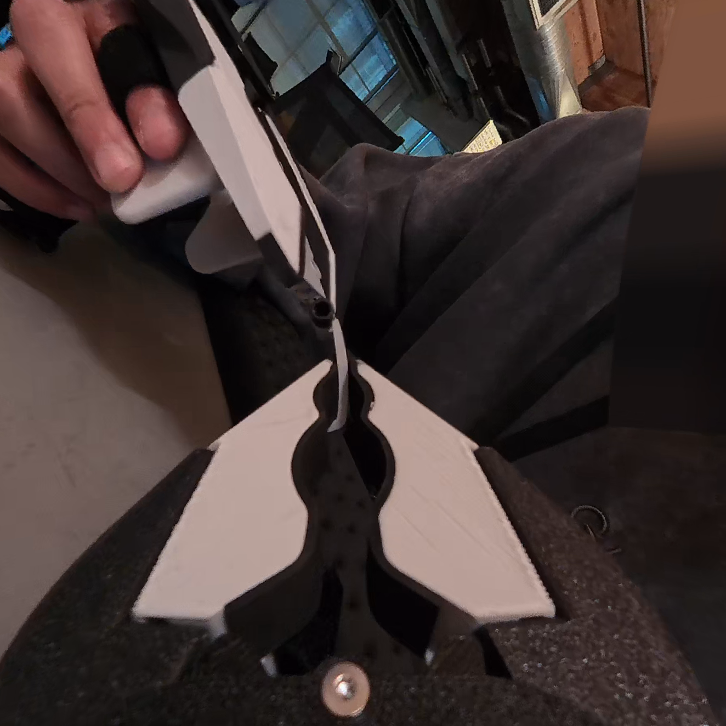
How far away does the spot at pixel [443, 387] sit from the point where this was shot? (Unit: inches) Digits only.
13.9

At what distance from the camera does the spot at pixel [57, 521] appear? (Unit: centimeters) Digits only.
14.0

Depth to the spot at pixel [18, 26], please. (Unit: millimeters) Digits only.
147

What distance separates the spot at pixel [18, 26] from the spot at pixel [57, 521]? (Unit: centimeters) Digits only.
15.8

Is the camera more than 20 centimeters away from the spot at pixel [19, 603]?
No

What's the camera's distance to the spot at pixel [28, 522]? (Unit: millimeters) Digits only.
133

